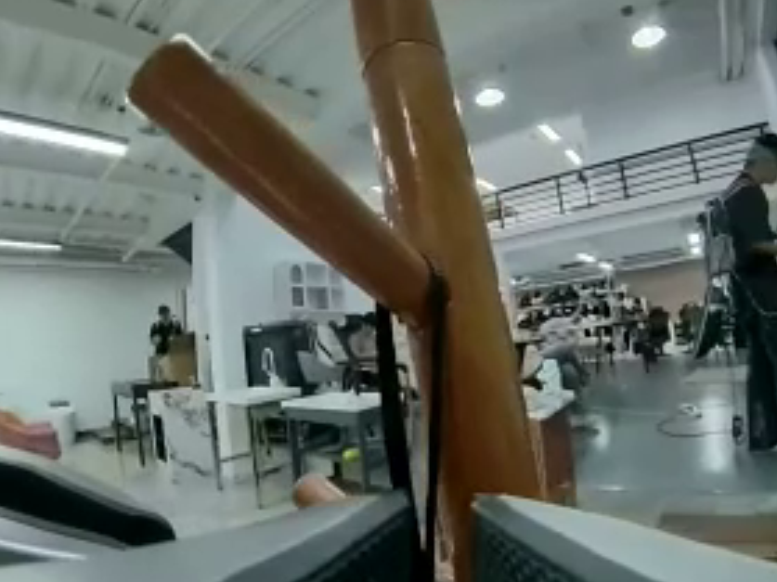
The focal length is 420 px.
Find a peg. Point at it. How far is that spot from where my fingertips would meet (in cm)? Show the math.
Where the fingertips would meet: pixel (413, 495), depth ≈ 10.7 cm
Peg: pixel (285, 179), depth ≈ 8.4 cm
Ahead = object depth − fingertip depth = 8.4 − 10.7 = -2.3 cm
Right of the fingertips ≈ -2.5 cm
Down from the fingertips ≈ -7.8 cm
Distance = √(ahead² + right² + down²) = √((-2.3)² + (-2.5)² + (-7.8)²) = 8.5 cm
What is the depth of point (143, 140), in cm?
289.1
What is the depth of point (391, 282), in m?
0.11
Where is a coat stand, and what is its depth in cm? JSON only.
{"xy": [410, 123], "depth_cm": 12.9}
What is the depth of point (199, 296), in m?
3.73
